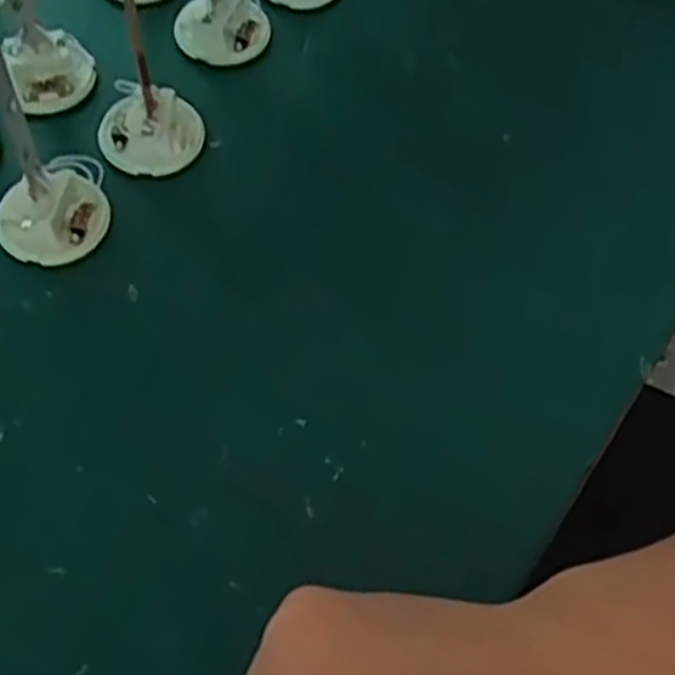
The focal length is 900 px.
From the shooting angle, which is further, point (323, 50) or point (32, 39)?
point (323, 50)

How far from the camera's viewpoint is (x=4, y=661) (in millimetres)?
255

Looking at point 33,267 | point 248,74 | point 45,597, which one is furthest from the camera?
point 248,74

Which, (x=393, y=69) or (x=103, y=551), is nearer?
(x=103, y=551)

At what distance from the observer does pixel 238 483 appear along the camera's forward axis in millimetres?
282

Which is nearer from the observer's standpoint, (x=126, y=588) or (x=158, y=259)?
(x=126, y=588)

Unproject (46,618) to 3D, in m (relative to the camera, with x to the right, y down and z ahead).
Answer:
(-0.083, 0.080, 0.260)

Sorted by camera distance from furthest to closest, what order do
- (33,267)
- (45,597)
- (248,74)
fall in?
(248,74) → (33,267) → (45,597)

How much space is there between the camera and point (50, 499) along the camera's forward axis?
0.28 m

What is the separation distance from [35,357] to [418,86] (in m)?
0.19

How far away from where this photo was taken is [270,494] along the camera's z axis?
281 mm

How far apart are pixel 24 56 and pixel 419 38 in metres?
0.16

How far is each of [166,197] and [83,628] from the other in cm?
15.8

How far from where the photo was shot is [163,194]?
0.34 meters

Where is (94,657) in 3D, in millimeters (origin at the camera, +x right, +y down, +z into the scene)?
(-68, 90, 256)

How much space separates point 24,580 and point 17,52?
0.20 m

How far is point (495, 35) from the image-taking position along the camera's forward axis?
394 millimetres

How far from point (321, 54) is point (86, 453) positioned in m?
0.20

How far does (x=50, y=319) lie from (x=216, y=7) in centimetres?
14.6

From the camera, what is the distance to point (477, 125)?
356 millimetres

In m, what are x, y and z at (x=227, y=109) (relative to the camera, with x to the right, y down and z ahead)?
(-0.044, -0.092, 0.359)

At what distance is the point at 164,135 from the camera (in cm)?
33.1

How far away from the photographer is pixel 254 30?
1.219 ft
